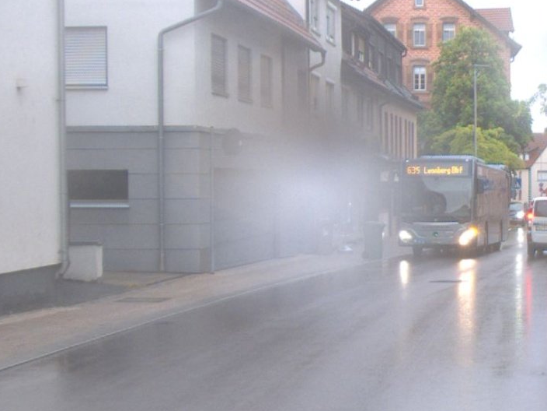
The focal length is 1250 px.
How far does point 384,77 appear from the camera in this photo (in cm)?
5586

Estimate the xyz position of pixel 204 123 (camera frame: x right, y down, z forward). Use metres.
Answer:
(-1.43, -1.67, 27.36)

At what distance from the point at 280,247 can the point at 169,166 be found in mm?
8225

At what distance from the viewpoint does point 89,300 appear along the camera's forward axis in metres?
21.2

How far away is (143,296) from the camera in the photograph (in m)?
21.8

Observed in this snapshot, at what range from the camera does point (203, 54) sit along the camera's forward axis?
2731 cm

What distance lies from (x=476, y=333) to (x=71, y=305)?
7734 mm

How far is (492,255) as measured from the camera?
38.8m

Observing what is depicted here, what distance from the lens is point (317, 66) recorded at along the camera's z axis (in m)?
38.5

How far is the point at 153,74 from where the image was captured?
27.1 m

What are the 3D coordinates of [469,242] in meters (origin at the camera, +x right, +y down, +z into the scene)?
(6.07, 1.10, 38.70)

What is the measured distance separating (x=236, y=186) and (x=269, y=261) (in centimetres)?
362

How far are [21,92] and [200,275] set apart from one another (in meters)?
9.09

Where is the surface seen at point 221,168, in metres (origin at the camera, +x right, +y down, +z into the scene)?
(-1.16, -0.80, 28.82)

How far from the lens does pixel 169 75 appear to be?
26985mm

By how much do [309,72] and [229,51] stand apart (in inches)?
365

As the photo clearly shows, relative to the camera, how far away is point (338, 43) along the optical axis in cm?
4535
